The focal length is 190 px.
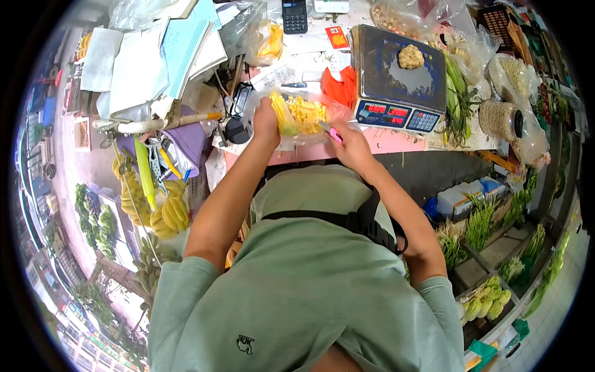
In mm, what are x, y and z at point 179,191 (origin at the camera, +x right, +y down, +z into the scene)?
(-621, 21, 798)

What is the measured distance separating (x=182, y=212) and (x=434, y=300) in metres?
1.097

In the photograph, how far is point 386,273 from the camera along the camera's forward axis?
0.245 meters

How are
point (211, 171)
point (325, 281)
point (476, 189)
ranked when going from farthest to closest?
point (476, 189), point (211, 171), point (325, 281)

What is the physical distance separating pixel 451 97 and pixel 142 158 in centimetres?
101.4

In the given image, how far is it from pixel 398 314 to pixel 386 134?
0.587 m

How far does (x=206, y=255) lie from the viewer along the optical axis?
0.971 ft

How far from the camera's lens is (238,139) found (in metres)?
0.570

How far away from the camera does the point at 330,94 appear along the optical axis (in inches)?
18.17

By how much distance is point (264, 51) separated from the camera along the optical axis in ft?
1.344

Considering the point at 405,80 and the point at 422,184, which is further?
the point at 422,184

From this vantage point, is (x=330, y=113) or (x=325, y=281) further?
(x=330, y=113)

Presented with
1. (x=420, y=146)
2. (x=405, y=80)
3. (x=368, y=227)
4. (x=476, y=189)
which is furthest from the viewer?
(x=476, y=189)

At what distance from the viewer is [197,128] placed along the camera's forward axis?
1.261 feet

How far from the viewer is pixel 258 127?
39.4 cm

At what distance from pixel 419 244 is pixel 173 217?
3.511 ft

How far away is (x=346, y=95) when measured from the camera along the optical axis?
496 millimetres

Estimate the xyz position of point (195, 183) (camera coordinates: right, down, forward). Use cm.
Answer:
(-67.6, -2.3, 104.2)

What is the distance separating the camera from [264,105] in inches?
16.01

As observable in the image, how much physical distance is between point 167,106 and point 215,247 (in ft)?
0.850

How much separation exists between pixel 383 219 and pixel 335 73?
1.479ft

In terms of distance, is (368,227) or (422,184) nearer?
(368,227)

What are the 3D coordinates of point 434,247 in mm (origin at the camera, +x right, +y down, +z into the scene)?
(264, 122, 307)
